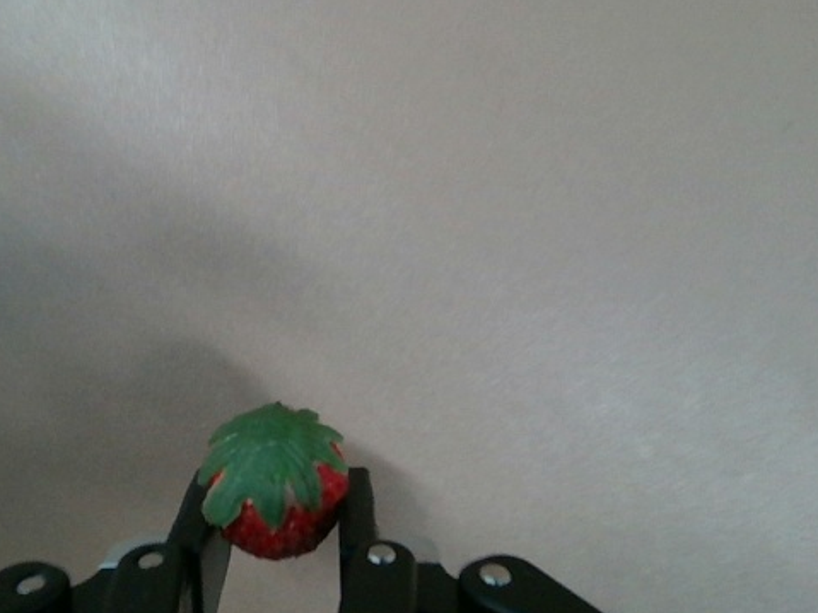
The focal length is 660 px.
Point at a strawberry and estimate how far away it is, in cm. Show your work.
Location: (275, 472)
Opposite edges: (249, 552), (296, 411)
Span in pixels = √((296 − 249)² + (552 − 411)²) = 149 px
Actual span ≈ 3.3 cm
Distance = focal length × actual span ÷ span in pixels = 660 × 3.3 ÷ 149 = 14.6 cm
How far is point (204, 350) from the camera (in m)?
0.20
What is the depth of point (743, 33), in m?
0.20
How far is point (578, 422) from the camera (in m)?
0.19
